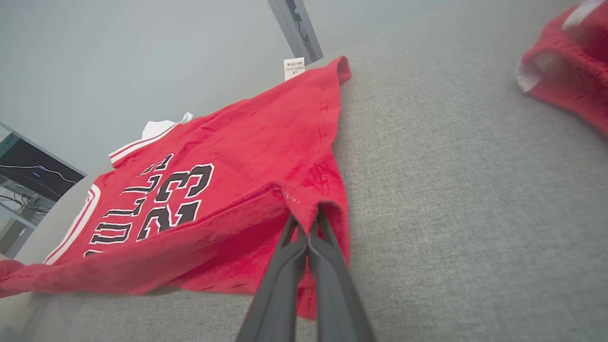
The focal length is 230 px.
How far does point (112, 120) lie from the point of view of this shot, in centimeters? Leave out the unit.
Answer: 73
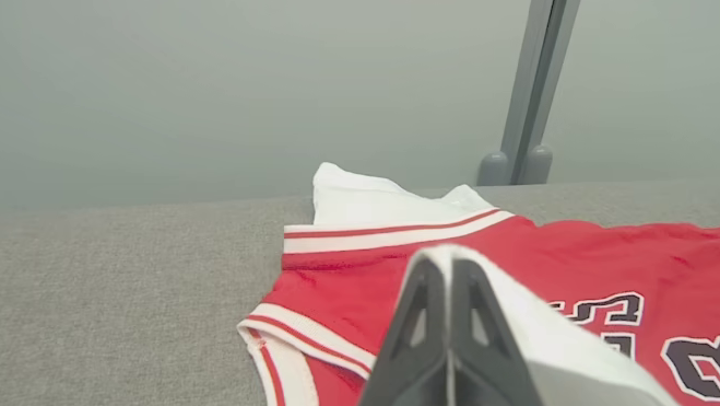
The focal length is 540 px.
How far does point (591, 288) lie from the point of view of this shot, in centimeters? Leave out the unit.
Answer: 30
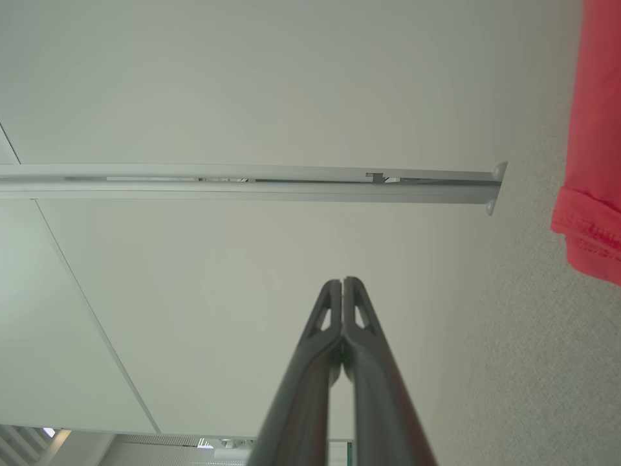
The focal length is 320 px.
How far does point (482, 79) lie from the point of view of this shot, in centimeters? Leave out the unit.
Answer: 54
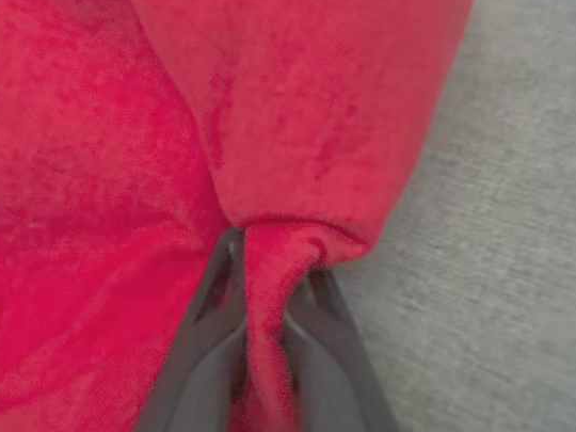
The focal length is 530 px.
How far does point (420, 386) lie from the point of view of this shot, in centimeters? Leave out the unit.
Answer: 10
